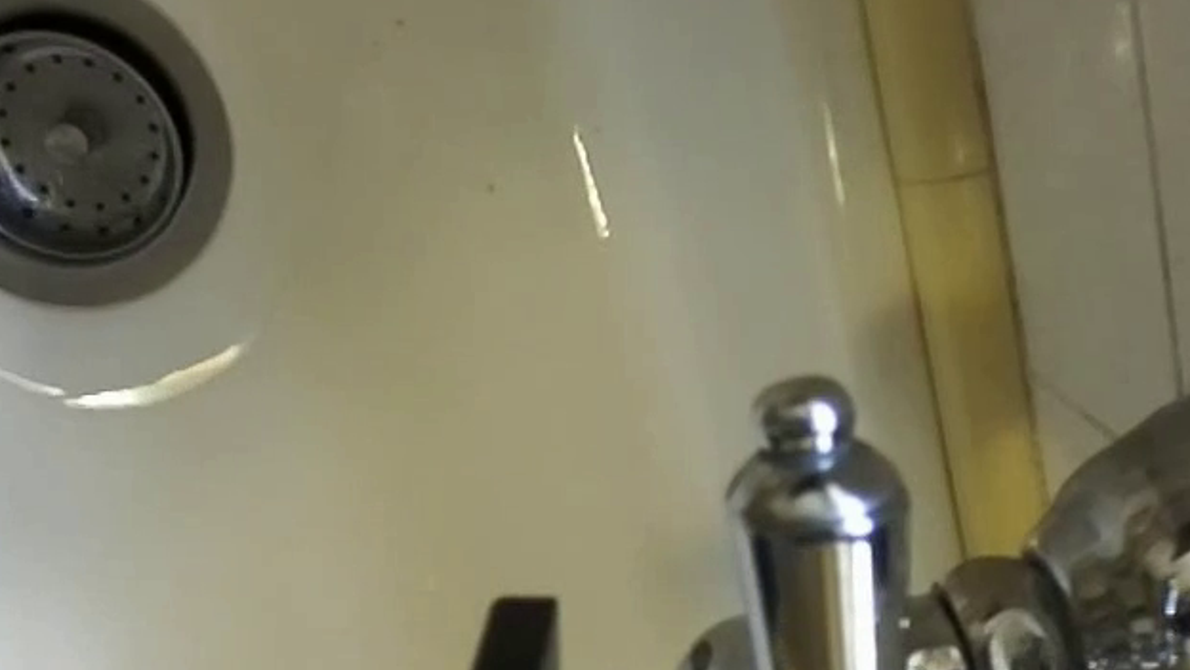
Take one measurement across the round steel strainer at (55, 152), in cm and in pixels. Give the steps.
Physical span ≈ 8.0 cm
Edges: (11, 241), (108, 47)
Span in pixels = √((108 − 11)² + (241 − 47)²) = 217 px
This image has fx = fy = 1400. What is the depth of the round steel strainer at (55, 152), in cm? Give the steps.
Depth = focal length × physical span / span in pixels = 1400 × 8.0 / 217 = 51.6 cm
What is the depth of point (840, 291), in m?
0.42
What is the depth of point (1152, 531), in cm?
22.8
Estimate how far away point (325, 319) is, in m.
0.54
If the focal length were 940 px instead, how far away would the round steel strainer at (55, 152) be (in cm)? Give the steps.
Depth = focal length × physical span / span in pixels = 940 × 8.0 / 217 = 34.7 cm
